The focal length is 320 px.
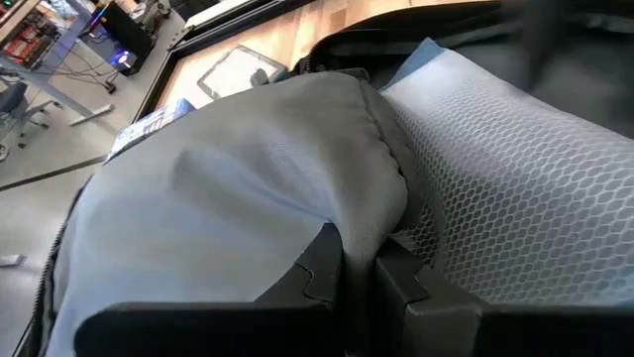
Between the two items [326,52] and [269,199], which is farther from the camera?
[326,52]

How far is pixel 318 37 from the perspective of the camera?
50.8 centimetres

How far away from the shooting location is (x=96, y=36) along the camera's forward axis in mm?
3113

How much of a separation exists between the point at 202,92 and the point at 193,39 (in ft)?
0.582

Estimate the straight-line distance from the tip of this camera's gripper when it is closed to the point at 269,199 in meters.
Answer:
0.034

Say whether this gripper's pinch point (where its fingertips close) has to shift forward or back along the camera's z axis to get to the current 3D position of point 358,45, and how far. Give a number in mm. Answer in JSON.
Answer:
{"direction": "forward", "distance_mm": 150}

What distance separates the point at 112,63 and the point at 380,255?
404.7 centimetres

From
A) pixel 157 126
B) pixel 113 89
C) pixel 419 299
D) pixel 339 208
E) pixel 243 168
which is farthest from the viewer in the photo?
pixel 113 89

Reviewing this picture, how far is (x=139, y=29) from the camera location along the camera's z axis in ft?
10.994

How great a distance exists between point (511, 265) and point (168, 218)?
0.144m

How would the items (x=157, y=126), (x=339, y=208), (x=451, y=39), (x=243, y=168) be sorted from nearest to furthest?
1. (x=339, y=208)
2. (x=243, y=168)
3. (x=451, y=39)
4. (x=157, y=126)

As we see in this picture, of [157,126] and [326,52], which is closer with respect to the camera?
[326,52]

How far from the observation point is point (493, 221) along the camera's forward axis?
12.7cm

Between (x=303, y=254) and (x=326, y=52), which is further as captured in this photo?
(x=326, y=52)

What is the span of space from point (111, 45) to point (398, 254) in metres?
4.054

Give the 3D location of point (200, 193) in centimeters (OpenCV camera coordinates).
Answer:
(-5.1, 0.5, 13.8)

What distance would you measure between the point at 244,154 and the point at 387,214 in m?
0.066

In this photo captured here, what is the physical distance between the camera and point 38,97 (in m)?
3.520

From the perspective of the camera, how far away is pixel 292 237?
0.383 feet

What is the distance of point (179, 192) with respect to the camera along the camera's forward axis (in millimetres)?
142

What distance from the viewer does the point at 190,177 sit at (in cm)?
14.2

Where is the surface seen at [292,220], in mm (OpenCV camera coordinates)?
(-10, 14, 118)

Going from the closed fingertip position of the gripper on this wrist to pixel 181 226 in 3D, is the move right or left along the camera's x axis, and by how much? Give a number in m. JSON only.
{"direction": "left", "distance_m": 0.070}

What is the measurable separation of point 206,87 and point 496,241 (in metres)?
0.571

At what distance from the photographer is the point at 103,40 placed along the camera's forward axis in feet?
10.368

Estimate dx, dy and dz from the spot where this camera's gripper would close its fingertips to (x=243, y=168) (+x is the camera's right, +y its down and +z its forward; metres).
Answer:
(-0.041, -0.025, 0.019)

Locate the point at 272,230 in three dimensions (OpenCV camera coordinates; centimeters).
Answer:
(-1.8, 1.8, 12.2)
